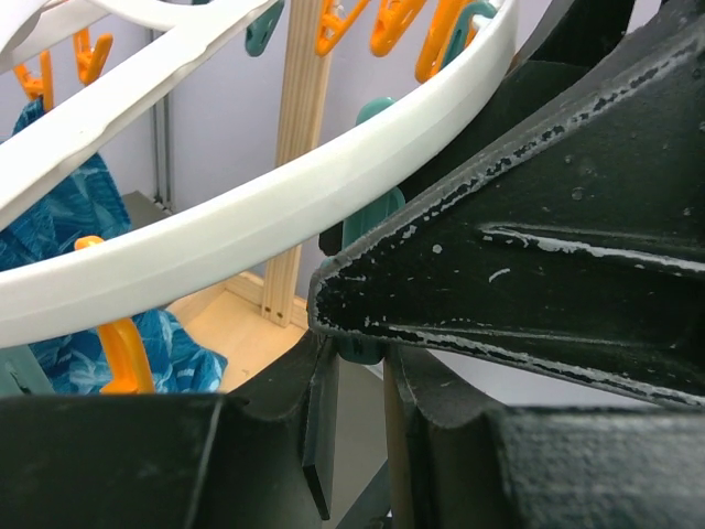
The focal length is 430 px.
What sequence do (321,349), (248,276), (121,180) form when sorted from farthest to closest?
(121,180) > (248,276) > (321,349)

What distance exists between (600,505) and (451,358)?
631 millimetres

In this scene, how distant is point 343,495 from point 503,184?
54.5 cm

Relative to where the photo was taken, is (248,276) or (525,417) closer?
(525,417)

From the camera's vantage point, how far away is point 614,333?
0.251 feet

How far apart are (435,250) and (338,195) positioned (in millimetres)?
21

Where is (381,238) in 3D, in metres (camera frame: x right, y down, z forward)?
(0.004, -0.005, 0.074)

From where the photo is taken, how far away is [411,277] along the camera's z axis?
76 millimetres

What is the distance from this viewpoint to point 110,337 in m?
0.095

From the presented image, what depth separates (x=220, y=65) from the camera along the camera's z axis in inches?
25.96

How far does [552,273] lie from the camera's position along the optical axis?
0.073 meters

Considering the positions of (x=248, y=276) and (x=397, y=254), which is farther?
(x=248, y=276)

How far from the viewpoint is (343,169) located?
0.263 ft

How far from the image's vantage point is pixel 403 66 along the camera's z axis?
48.6 centimetres

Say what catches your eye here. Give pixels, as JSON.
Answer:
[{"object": "teal clip", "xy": [376, 216]}]

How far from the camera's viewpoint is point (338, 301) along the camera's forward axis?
0.079 meters

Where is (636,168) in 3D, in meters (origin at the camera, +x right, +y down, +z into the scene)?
(0.043, -0.015, 0.066)
